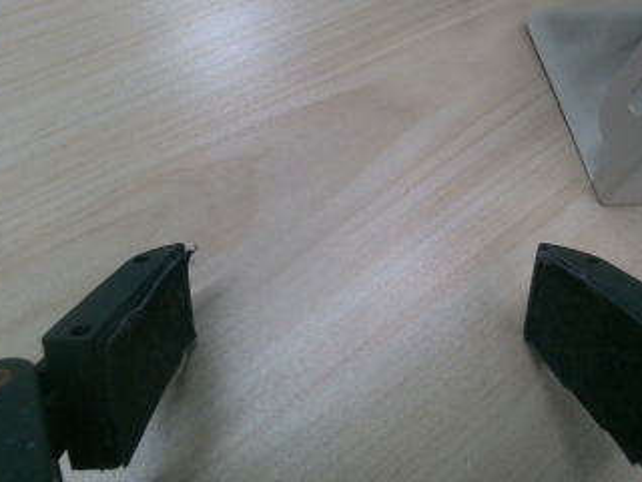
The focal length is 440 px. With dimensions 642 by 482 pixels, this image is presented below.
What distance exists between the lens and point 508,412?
3.77 inches

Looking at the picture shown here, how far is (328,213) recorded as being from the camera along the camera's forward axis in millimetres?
120

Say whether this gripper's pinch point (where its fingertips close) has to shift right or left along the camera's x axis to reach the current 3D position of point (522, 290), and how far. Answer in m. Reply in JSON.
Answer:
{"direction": "right", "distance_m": 0.043}

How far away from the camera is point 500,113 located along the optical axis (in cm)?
13.9

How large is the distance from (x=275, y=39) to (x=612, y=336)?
0.453 ft

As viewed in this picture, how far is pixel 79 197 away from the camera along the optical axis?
12.1cm

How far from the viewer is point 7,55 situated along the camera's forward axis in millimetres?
150

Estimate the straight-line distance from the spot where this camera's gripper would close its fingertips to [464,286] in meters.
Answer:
0.029

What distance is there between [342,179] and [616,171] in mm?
72

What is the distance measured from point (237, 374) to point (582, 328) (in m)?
0.070

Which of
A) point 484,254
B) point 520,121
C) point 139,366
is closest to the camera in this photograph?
point 139,366

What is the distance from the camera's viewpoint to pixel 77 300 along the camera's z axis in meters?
0.107

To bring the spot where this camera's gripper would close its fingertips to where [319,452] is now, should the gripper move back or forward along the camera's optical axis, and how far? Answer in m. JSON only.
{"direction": "back", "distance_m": 0.022}

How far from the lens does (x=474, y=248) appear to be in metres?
0.116

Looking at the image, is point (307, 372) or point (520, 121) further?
point (520, 121)

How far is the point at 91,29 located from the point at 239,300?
12.3 centimetres

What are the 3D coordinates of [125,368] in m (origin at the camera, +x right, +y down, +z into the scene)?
(-0.029, 0.019, 0.063)

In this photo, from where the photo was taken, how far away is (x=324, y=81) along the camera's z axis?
0.476 feet

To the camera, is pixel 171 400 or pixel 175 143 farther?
pixel 175 143

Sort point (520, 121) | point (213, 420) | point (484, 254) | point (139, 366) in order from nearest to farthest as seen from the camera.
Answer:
point (139, 366) < point (213, 420) < point (484, 254) < point (520, 121)

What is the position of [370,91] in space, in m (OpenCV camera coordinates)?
(0.016, -0.049, 0.143)

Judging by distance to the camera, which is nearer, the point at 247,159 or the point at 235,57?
the point at 247,159

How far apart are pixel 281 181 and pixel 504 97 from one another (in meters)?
0.079

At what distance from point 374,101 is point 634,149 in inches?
2.85

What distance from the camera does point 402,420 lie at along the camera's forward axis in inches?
3.73

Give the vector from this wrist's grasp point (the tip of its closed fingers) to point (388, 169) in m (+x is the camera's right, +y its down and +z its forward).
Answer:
(0.011, -0.028, 0.014)

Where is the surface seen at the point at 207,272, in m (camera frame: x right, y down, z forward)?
(-0.029, 0.008, 0.111)
